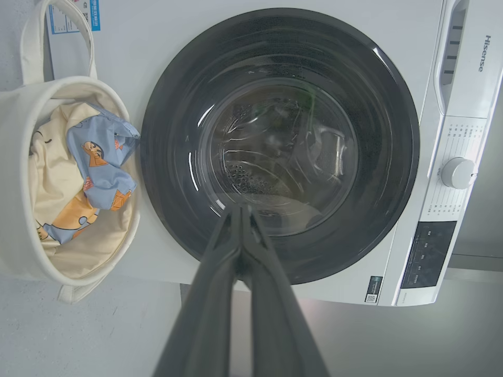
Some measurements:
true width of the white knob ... 5cm
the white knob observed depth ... 45cm
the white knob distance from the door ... 32cm
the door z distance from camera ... 51cm
